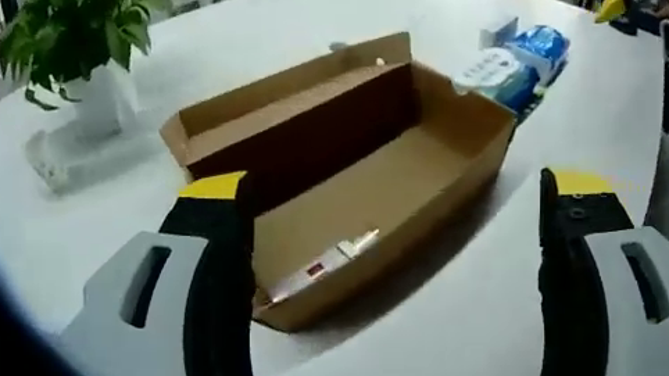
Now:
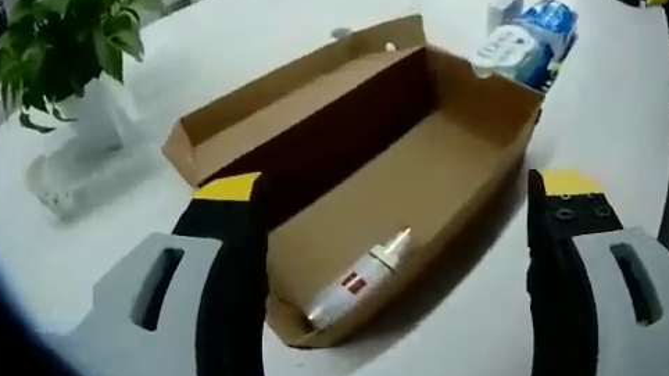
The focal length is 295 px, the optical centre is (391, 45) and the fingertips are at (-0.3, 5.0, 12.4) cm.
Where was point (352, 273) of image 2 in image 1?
[318, 263]
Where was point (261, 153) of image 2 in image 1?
[249, 149]
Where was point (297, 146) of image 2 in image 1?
[283, 146]
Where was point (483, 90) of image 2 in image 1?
[464, 108]
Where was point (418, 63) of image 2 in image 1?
[404, 78]
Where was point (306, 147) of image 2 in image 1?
[289, 146]
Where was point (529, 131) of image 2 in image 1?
[502, 148]
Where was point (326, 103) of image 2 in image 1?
[309, 108]
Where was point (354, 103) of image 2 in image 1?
[337, 111]
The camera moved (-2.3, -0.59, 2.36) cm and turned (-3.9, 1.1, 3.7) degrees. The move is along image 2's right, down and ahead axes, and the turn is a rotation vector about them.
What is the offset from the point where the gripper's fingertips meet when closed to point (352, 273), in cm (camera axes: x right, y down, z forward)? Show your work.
Same point in image 1: (318, 263)
Lens distortion: large, but it mostly cancels out here
With the camera's turn undone = (318, 263) rotated by (3.9, -1.1, -3.7) degrees = (329, 238)
Parallax in y = 238 - 273 = -35 px
Pixels from centre = 238 - 45 = 193 px
Depth = (focal length * move down - pixels from centre * move ahead) / parallax = (295 * (-0.59) - 193 * 2.36) / (-35) = (-174.05 - 455.48) / (-35) = -629.53 / (-35) = 18.0 cm
Right of the camera ≈ -3.1 cm
Down from the camera ≈ 18.0 cm
From the fingertips = (right, down, depth) - fingertips = (-3.1, 18.0, 18.0) - (-0.3, 5.0, 12.4) = (-2.8, 13.0, 5.6) cm
Between the fingers? no
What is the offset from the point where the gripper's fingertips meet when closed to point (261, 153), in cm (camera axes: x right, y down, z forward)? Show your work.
Same point in image 1: (249, 149)
Lens distortion: too large to triangulate
Depth ≈ 22.4 cm
Right of the camera ≈ -11.2 cm
Down from the camera ≈ 9.2 cm
From the fingertips = (right, down, depth) - fingertips = (-11.2, 9.2, 22.4) - (-0.3, 5.0, 12.4) = (-10.9, 4.2, 10.0) cm
Between the fingers? no
